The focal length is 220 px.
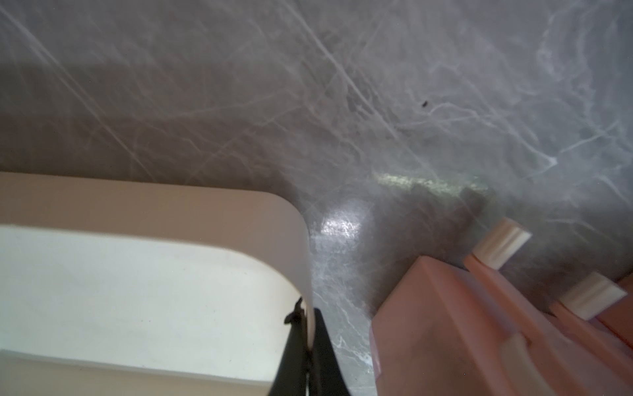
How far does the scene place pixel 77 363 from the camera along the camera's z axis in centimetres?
17.4

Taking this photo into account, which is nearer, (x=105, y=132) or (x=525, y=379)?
(x=525, y=379)

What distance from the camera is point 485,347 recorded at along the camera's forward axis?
73 mm

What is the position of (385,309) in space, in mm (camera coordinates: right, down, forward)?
(42, 60, 123)

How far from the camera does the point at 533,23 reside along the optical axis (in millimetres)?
75

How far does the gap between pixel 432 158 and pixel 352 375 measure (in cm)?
16.3

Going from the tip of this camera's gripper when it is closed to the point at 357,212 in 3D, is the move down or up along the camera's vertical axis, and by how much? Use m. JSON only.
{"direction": "up", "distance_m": 0.042}

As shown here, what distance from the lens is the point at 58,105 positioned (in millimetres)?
96

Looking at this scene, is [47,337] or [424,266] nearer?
[424,266]

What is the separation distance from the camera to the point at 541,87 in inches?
3.26

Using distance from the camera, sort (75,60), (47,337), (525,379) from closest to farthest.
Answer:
(525,379)
(75,60)
(47,337)

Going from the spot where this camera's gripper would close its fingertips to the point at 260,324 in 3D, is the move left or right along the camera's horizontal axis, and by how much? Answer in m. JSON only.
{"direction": "left", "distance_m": 0.031}

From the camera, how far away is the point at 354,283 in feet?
0.427

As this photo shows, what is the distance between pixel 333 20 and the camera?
7.8 cm

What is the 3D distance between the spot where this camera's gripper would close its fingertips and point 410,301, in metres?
0.050

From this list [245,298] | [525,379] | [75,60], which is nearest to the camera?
[525,379]

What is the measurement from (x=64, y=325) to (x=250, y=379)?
132 millimetres

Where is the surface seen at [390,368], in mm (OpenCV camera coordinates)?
(37, 75, 103)

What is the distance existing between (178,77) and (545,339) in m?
0.154

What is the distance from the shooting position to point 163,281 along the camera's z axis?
0.125 m

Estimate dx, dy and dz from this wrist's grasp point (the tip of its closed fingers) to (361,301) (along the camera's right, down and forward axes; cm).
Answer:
(3.1, 1.1, 4.1)

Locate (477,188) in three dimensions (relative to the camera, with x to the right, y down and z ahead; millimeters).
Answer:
(76, -3, 101)

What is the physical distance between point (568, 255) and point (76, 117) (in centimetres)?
24.2

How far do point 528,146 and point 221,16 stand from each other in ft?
0.425

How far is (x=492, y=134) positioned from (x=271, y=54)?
9.3 cm

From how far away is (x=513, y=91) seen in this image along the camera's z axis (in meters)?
0.084
